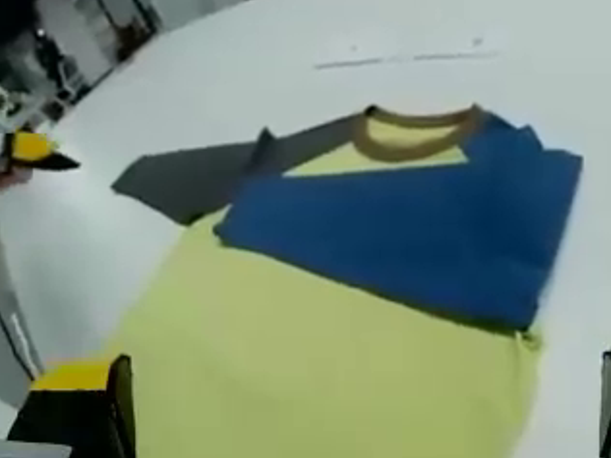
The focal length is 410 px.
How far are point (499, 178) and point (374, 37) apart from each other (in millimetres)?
398

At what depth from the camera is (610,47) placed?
0.314m

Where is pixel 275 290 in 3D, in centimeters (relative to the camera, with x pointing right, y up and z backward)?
(-2.4, -4.9, -32.3)

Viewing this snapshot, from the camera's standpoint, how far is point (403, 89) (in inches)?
17.15

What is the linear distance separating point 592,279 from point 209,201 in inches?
15.25

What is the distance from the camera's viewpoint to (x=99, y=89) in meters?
1.685

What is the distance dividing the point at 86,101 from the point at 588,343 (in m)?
2.023

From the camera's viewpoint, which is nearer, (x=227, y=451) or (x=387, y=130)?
(x=227, y=451)

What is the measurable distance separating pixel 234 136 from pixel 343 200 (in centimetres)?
26.1

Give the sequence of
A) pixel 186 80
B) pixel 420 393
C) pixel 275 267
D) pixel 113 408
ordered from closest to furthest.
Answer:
pixel 113 408
pixel 420 393
pixel 275 267
pixel 186 80

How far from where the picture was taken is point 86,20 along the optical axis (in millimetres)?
4748

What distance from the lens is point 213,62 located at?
0.907m

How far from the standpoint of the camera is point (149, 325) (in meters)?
0.369

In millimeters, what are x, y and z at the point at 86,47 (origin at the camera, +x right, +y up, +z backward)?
(-3297, 2474, -4927)

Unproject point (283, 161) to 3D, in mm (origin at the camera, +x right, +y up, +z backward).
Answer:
(-25, 73, -443)

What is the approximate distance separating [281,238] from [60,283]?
0.392m

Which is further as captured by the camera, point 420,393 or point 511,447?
point 420,393

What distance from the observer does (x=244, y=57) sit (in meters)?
0.818

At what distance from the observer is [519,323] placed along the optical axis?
20.4cm

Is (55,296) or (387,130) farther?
(55,296)

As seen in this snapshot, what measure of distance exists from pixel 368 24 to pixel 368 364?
588 millimetres

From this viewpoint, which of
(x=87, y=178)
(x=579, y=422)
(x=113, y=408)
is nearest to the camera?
(x=113, y=408)

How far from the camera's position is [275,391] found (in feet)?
0.857
